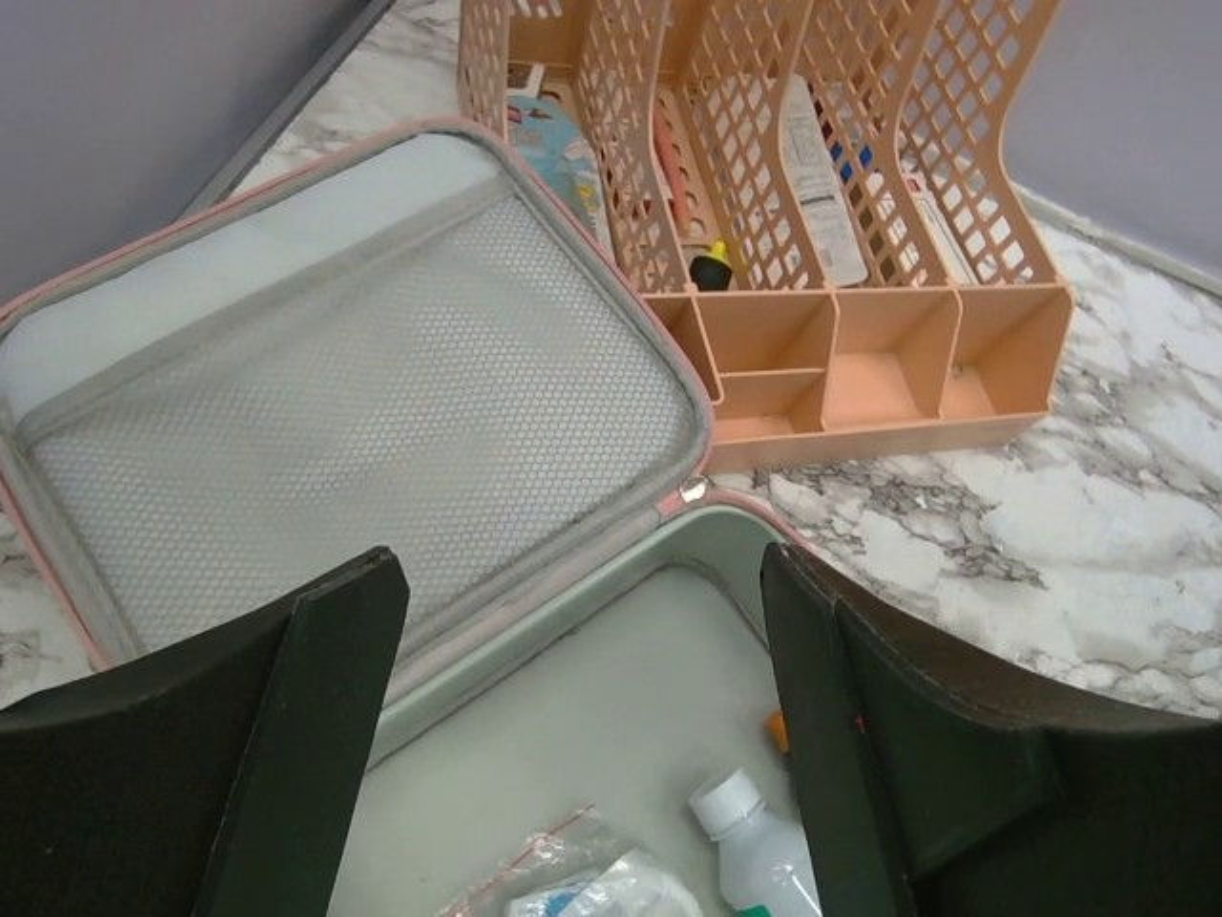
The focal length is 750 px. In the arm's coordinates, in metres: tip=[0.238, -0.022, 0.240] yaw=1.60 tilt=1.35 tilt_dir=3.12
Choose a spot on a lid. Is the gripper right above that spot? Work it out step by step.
Lid: pixel (388, 352)
Spot straight below the gripper: (501, 724)
Error right in the picture ≈ -0.062 m
Error up in the picture ≈ 0.137 m
Picture right, in the arm's axes = (cos(yaw), sin(yaw)) = (cos(1.60), sin(1.60)) = (-0.029, 1.000)
Picture up, in the arm's axes = (-sin(yaw), cos(yaw)) = (-1.000, -0.029)
Move = error right × picture right + error up × picture up = -0.062 × (-0.029, 1.000) + 0.137 × (-1.000, -0.029) = (-0.135, -0.066) m
Target = tip + move = (0.238, -0.022) + (-0.135, -0.066) = (0.103, -0.088) m
Distance to move = √((-0.135)² + (-0.066)²) = 0.150 m
Lined up (within 0.02 m)? 0.150 ≥ 0.02, so no
